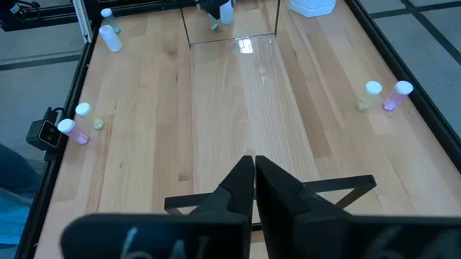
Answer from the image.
> Suppose the robot wants the pink bottle at column 68, row 128 to leave its view as fast as possible. Should it rotate the camera right or left?
right
> If a pan meant to centre the pink bottle at column 68, row 128 went the right way but far too far, which edge of the view would the pink bottle at column 68, row 128 drift toward, right or left?
right
